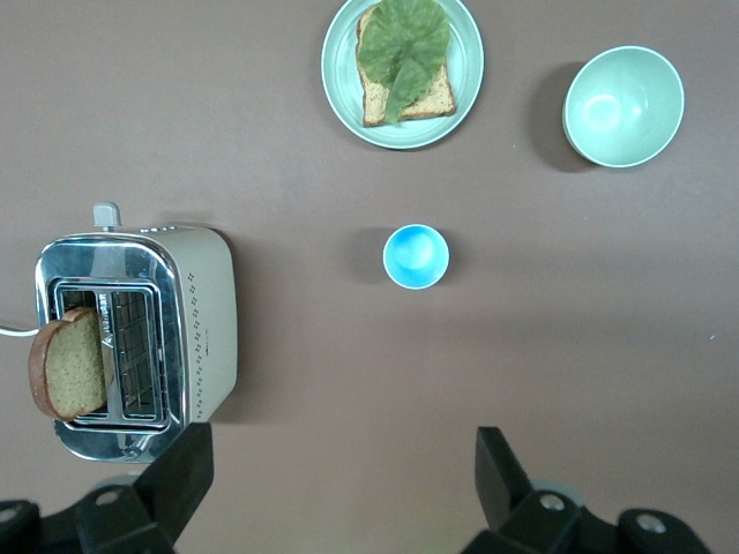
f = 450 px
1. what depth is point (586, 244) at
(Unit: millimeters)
599 millimeters
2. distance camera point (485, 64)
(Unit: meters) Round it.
0.57 meters
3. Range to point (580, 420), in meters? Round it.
0.64 meters
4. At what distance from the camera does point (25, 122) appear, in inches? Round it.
24 inches
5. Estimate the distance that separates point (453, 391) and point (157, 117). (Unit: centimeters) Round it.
56 centimeters
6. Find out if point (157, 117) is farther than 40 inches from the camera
no
